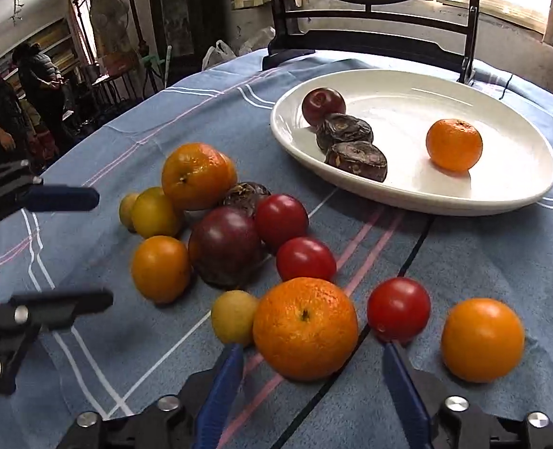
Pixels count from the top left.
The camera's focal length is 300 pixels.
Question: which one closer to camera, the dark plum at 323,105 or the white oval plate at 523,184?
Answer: The white oval plate is in front.

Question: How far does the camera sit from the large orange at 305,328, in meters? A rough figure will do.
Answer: Depth: 0.10 meters.

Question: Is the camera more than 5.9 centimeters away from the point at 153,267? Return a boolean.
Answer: true

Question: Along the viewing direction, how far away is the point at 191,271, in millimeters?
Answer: I'd say 172 millimeters.

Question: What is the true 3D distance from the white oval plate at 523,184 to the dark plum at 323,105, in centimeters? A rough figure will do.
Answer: The distance is about 17 centimeters.

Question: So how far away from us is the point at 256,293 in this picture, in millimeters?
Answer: The depth is 156 millimeters.

